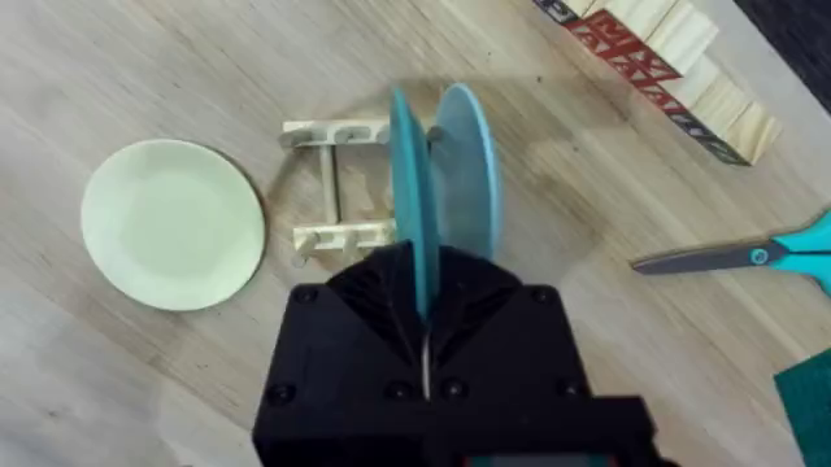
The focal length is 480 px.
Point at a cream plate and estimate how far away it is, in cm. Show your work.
Pixel: (172, 213)
Edges: (82, 225), (264, 225)
Apparent span = 264 − 82 = 182 px
Physical span ≈ 11.5 cm
Depth = focal length × physical span ÷ apparent span = 480 × 11.5 ÷ 182 = 30.3 cm
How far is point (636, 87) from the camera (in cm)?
31.9
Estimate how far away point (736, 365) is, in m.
0.374
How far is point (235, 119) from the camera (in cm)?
30.6
